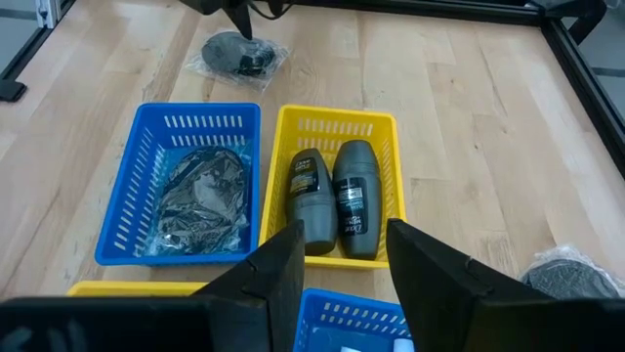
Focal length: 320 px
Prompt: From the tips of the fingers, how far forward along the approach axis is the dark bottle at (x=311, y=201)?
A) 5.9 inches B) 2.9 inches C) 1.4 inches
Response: A

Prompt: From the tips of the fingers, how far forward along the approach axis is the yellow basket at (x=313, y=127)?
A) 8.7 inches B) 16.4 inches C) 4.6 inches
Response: A

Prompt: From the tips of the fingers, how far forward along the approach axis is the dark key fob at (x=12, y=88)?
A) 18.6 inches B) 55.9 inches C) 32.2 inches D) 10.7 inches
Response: D

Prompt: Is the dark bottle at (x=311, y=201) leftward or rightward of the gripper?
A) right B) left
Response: B

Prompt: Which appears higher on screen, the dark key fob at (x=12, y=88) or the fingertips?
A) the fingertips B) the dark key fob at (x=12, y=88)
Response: B

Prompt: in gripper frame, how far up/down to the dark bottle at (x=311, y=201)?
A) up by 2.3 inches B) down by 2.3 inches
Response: B

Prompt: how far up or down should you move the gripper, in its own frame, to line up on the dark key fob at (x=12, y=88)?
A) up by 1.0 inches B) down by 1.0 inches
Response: A

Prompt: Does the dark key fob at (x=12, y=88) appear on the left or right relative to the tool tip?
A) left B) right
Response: A

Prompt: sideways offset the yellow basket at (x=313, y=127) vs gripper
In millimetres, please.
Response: Left by 12 millimetres.

